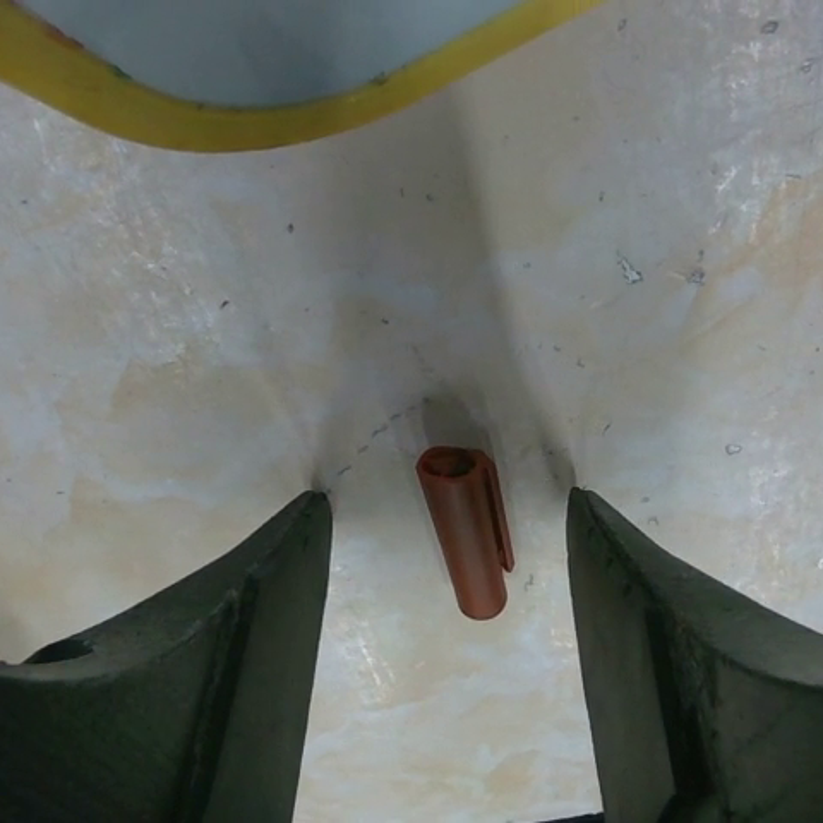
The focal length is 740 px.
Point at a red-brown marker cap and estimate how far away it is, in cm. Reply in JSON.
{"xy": [468, 534], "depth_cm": 14.5}
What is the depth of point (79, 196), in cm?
11.6
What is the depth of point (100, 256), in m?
0.12
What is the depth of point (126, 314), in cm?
12.8
